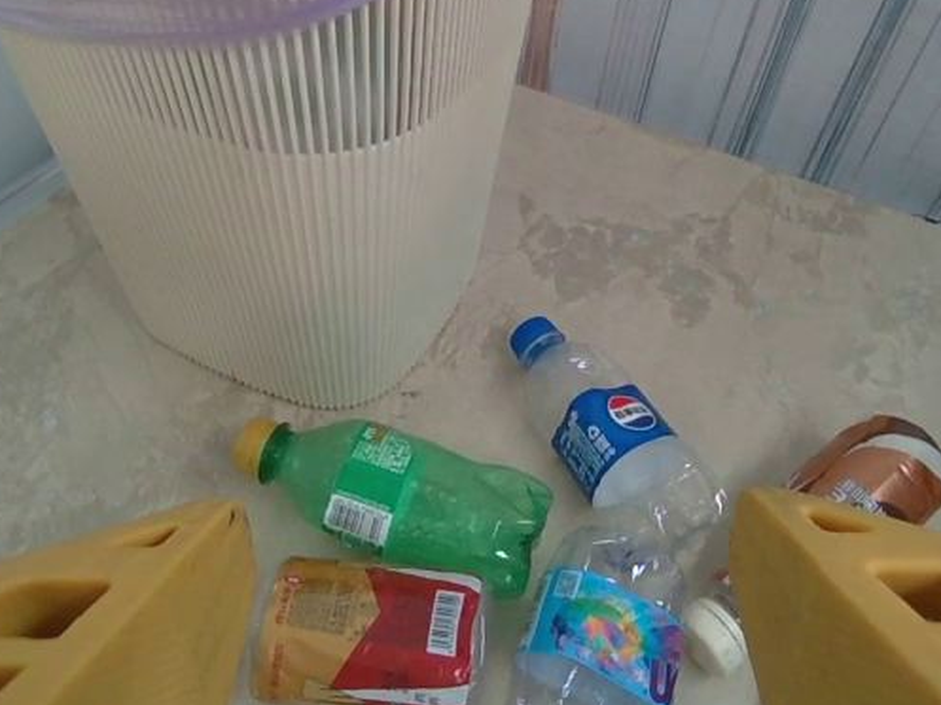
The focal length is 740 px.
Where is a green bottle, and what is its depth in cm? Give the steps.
Position in the image: (387, 491)
Endpoints: (236, 443), (536, 543)
Size in the image = sqrt((536 - 236)^2 + (543 - 443)^2) = 316 px
Actual size ≈ 15.8 cm
Distance = focal length * actual size / size in the image = 740 * 15.8 / 316 = 37.0 cm
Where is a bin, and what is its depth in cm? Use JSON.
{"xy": [262, 23], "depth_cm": 24.9}
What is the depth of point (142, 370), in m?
0.451
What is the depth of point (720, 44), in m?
0.678
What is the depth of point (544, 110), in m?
0.691
